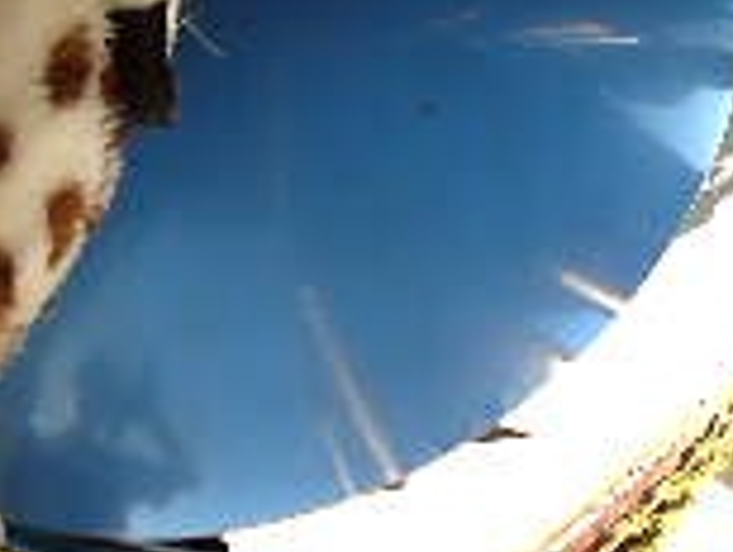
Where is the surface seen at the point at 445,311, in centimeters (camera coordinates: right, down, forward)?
(5.0, 2.3, 22.4)

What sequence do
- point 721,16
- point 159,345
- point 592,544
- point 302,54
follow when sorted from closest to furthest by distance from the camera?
1. point 302,54
2. point 159,345
3. point 721,16
4. point 592,544

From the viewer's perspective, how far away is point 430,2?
14.6 cm

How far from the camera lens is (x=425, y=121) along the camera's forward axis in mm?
171

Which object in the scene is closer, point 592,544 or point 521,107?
point 521,107

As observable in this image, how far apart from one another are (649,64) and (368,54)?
238 millimetres

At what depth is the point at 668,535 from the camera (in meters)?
3.599

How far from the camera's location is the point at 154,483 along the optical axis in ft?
0.641

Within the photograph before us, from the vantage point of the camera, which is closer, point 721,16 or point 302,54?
point 302,54

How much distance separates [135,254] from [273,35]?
11.0 centimetres

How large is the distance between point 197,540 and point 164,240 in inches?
12.64

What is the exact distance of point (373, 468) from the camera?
0.261 m

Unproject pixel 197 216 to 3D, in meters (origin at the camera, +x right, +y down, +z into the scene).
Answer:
(-0.076, -0.026, 0.154)

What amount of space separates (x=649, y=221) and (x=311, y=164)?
320 mm

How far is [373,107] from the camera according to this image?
0.161 meters

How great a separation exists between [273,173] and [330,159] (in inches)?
1.06

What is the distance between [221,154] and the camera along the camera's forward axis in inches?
5.82

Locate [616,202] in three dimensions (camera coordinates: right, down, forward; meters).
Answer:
(0.204, -0.063, 0.246)

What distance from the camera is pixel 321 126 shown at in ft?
0.515

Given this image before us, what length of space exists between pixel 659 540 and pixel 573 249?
7.060 meters

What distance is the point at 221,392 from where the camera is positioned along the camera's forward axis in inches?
7.50

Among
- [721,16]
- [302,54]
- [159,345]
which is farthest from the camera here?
[721,16]

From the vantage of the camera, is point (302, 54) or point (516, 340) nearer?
point (302, 54)
